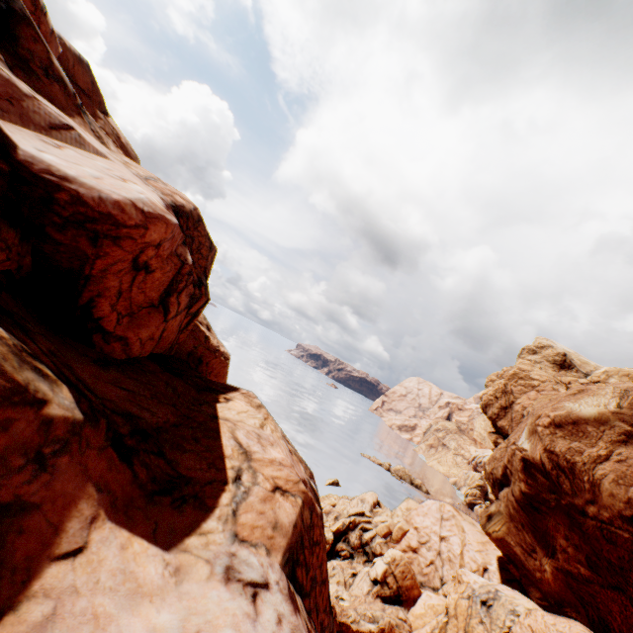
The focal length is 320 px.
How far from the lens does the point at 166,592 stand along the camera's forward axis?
630cm

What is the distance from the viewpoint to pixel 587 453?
18.3 meters

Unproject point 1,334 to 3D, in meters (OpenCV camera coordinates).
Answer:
(-6.44, 0.37, 6.47)

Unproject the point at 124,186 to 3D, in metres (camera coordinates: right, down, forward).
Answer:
(-6.30, -4.26, 10.37)

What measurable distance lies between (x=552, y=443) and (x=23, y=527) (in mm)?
24791

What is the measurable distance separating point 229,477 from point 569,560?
22.4 meters

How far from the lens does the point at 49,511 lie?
19.2ft

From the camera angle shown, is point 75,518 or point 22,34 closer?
point 75,518

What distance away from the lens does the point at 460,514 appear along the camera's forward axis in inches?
1261

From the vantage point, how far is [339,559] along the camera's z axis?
32688 mm

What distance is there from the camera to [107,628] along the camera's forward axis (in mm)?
5266

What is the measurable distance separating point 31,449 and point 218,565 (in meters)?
4.78

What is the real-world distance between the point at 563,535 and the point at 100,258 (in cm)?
2815

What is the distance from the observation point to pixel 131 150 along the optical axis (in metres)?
27.9

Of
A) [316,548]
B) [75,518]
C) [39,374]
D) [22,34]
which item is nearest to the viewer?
[75,518]

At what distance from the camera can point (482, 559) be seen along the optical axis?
27469mm

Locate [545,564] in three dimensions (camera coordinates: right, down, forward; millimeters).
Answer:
(14684, 15889, 20297)

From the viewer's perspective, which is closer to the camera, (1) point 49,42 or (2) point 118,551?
(2) point 118,551

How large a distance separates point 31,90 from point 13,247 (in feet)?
23.9

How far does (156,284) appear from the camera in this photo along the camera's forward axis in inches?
515

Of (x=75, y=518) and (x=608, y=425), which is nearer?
(x=75, y=518)

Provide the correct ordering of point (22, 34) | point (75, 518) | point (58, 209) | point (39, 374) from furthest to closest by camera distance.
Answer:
point (22, 34), point (58, 209), point (39, 374), point (75, 518)

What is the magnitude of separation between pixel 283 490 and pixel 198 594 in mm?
4068
